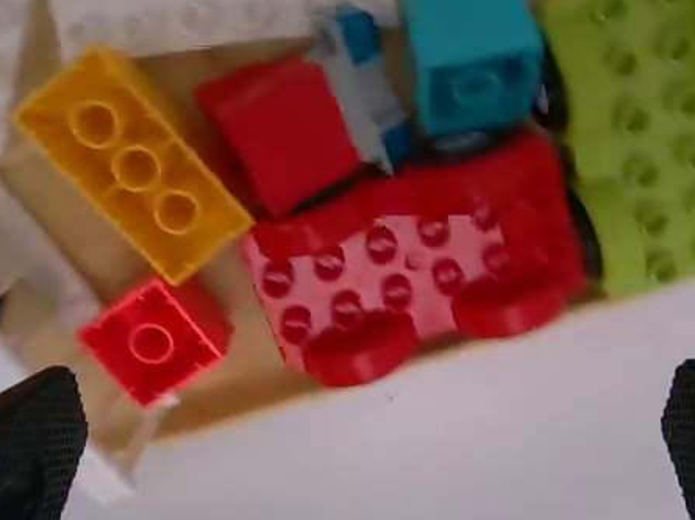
After turning this image 90 degrees to the right, is the teal brick seen at (x=470, y=55) in the top or bottom half?
bottom

If the teal brick seen at (x=470, y=55) and the orange-yellow brick seen at (x=135, y=163) swapped places, would the teal brick seen at (x=470, y=55) end up farther right in the picture?
no

Coming at the orange-yellow brick seen at (x=135, y=163) from the side nearest the gripper: is that from the left or right in the image?
right

